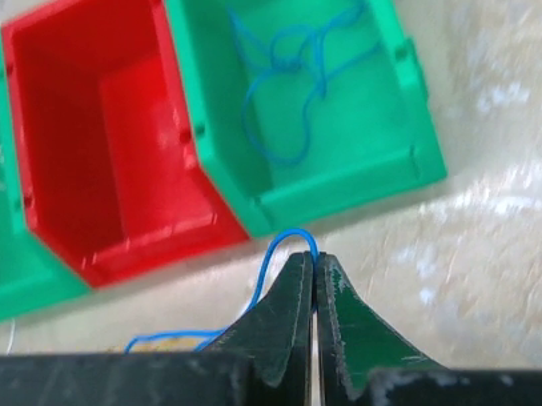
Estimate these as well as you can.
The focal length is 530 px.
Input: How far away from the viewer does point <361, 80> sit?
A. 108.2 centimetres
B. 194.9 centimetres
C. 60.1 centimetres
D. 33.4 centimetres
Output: D.
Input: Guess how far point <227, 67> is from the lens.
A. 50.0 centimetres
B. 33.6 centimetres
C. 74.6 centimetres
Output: B.
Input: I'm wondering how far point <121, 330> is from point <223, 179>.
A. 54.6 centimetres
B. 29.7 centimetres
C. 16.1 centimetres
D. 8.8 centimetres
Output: C.
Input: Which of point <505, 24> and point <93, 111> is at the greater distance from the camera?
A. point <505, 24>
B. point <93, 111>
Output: B.
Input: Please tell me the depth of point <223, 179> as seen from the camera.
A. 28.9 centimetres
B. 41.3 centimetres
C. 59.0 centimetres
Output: A.
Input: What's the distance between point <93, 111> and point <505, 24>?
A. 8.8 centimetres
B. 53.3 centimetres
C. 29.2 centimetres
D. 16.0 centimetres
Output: C.
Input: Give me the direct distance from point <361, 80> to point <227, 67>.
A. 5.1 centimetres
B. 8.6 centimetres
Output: B.
